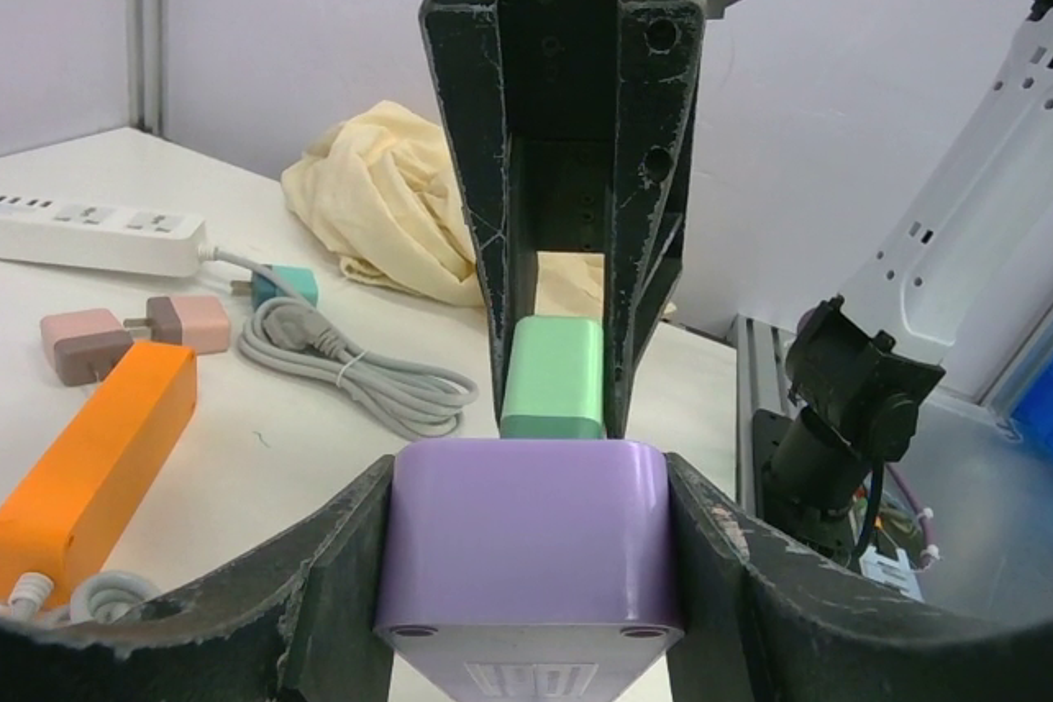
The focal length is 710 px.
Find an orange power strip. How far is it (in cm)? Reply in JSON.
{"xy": [53, 530], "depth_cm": 29.0}
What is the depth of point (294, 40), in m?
0.761
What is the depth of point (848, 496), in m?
0.504
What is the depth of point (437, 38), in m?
0.183
